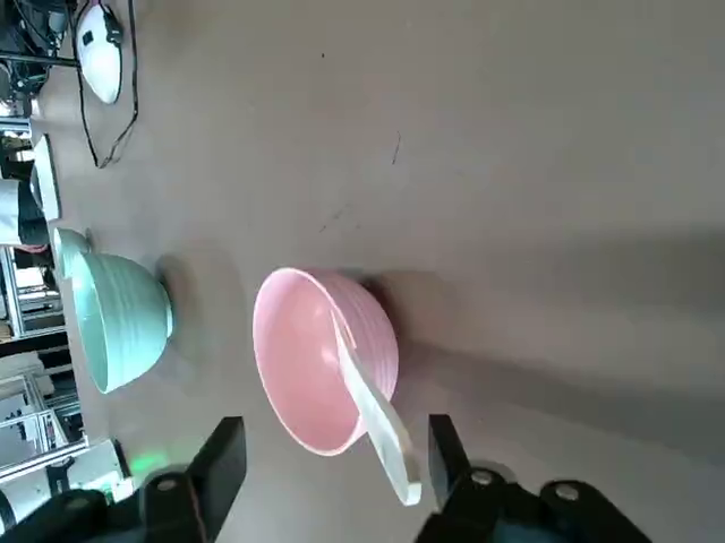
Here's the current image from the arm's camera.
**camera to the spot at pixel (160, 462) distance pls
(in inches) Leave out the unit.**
32.1

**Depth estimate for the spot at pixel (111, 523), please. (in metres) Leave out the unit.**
0.096

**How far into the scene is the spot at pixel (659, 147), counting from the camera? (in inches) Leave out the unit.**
6.6

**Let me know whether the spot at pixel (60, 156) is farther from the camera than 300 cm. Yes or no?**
no

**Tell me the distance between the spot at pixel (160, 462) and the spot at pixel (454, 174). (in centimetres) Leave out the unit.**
82.8

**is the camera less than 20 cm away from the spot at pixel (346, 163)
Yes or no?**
no

